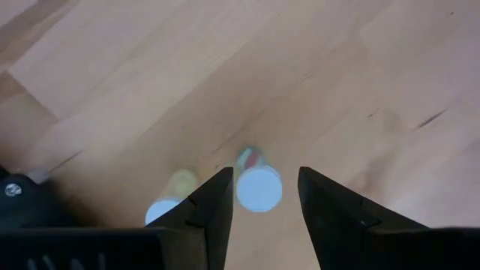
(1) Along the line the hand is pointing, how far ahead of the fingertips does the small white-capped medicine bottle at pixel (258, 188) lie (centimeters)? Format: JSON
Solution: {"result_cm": 2.3}
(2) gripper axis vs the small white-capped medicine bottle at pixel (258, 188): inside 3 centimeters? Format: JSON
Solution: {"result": true}
